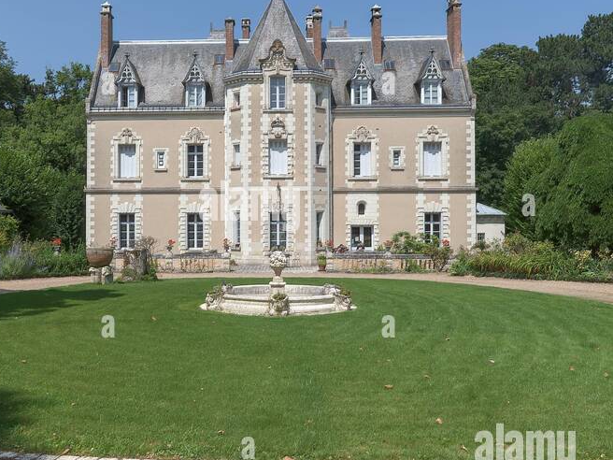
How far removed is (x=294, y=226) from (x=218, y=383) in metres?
24.0

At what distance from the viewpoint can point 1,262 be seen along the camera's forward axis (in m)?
22.4

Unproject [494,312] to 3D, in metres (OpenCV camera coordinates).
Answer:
(4.13, 1.84, 13.87)

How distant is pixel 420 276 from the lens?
83.2ft

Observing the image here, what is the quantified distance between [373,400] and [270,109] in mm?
26059

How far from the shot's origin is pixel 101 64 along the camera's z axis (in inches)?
1387

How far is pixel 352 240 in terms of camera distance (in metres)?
34.1

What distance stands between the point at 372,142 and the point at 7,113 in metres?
33.0

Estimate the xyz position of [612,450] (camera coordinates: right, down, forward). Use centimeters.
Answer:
(273, 199, 569)

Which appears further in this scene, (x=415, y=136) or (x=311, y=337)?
(x=415, y=136)

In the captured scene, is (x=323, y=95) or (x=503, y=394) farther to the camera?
(x=323, y=95)

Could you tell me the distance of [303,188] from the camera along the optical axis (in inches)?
1248

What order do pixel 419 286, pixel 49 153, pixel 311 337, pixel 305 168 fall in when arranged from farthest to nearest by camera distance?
1. pixel 49 153
2. pixel 305 168
3. pixel 419 286
4. pixel 311 337

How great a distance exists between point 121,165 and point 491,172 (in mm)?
29274

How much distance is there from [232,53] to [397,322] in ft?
87.7

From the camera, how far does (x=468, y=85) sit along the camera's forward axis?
34840 millimetres

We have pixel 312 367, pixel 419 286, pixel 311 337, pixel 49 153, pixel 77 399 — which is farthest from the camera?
pixel 49 153

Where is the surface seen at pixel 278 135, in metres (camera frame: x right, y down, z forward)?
(-1.51, -4.92, 31.59)

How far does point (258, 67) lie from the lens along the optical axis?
31600mm

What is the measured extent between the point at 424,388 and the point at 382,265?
20.6m

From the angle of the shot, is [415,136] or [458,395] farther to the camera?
[415,136]

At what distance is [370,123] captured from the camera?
3448cm

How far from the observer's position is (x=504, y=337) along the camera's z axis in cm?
1084
